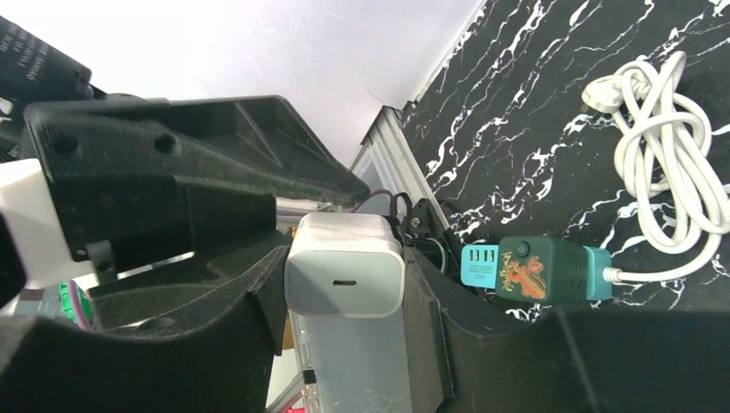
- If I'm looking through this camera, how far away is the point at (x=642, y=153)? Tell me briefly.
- From the lens, the point at (x=642, y=153) is about 0.309m away.
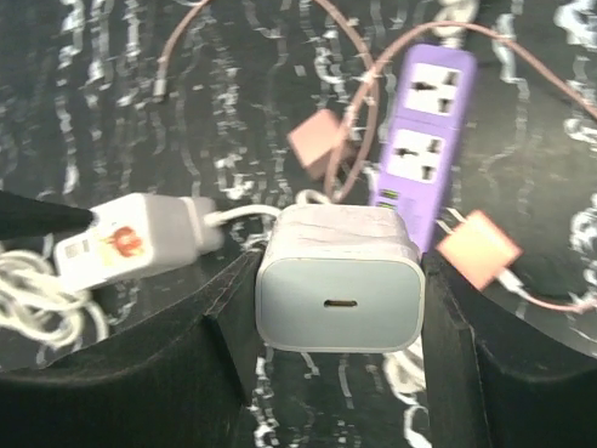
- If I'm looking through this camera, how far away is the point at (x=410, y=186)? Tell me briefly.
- From the lens, the point at (x=410, y=186) is about 0.375m away.
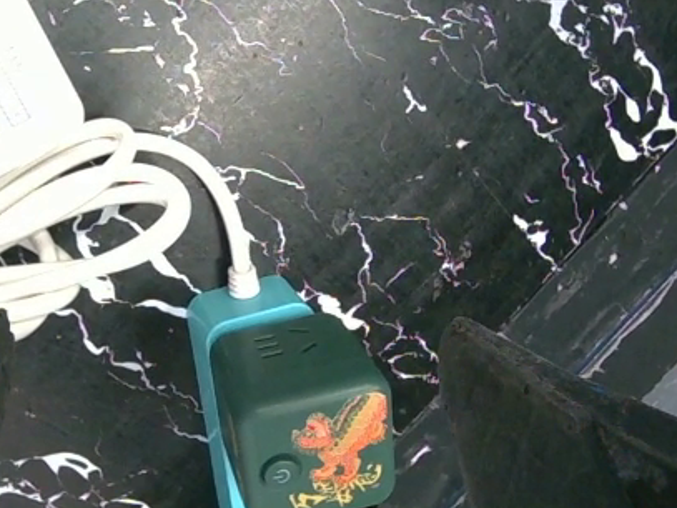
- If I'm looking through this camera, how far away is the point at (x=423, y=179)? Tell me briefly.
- From the lens, the point at (x=423, y=179) is about 0.345m away.
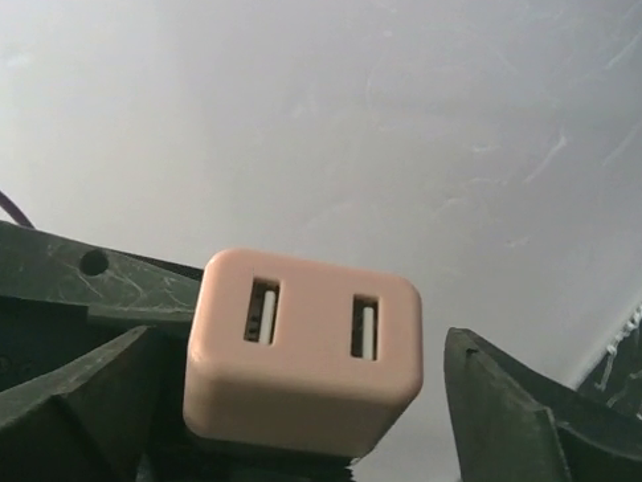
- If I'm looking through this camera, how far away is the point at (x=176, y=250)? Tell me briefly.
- From the lens, the point at (x=176, y=250) is about 0.645m away.
